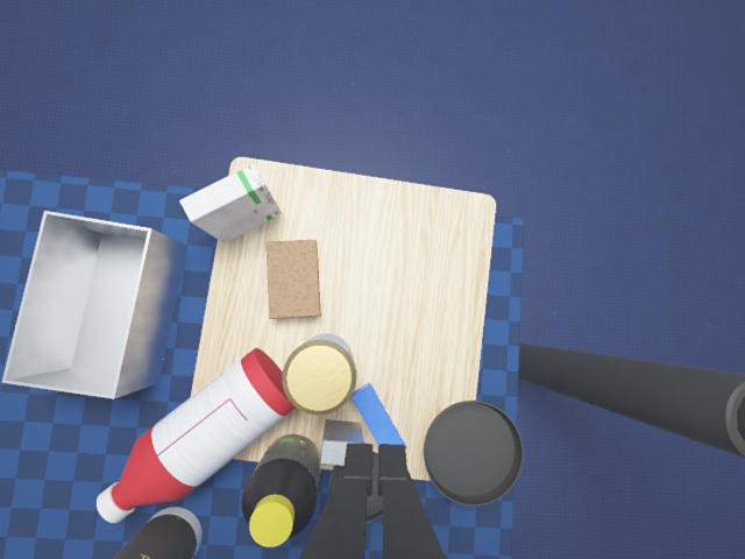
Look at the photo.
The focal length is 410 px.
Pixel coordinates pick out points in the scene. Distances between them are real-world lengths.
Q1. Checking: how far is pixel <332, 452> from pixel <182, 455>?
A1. 4.9 inches

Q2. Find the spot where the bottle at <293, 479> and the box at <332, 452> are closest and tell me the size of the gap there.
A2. 0.4 inches

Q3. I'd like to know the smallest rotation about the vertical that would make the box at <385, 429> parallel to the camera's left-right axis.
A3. 60 deg

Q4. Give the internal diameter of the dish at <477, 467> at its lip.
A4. 3.9 inches

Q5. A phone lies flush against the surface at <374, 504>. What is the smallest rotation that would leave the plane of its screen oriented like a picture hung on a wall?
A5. 89 deg

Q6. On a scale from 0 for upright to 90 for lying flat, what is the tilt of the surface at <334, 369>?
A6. 90 deg

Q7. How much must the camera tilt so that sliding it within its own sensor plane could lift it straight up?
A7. 83 deg

